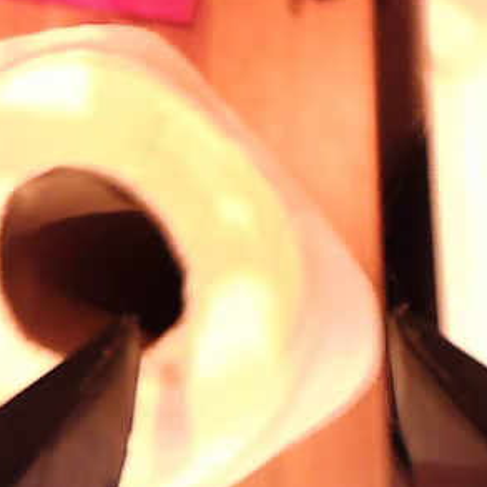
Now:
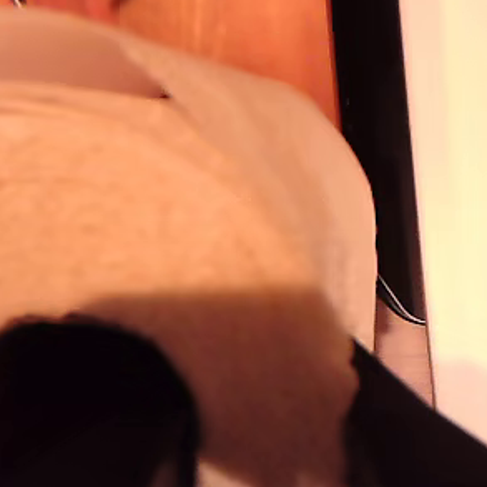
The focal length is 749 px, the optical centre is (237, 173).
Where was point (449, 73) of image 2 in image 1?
[474, 207]
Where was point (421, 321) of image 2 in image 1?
hidden
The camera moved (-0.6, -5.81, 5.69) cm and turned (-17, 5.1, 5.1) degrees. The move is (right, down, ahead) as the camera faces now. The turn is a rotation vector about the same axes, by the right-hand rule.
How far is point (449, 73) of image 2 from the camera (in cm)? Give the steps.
Match in image 1: (474, 207)
Lens distortion: small
Corrected for the turn = (474, 207) rotated by (17, -5.1, -5.1) degrees = (401, -36)
Shift in y = -36 - 73 = -109 px
Pixels from centre = -36 - 173 = -209 px
Depth = (focal length * move down - pixels from centre * move ahead) / shift = (749 * (-5.81) - (-209) * 5.69) / (-109) = (-4351.69 - (-1189.21)) / (-109) = -3162.48 / (-109) = 29.0 cm
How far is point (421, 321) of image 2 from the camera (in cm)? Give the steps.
Match in image 1: hidden, so can't triangulate
Depth ≈ 30.1 cm
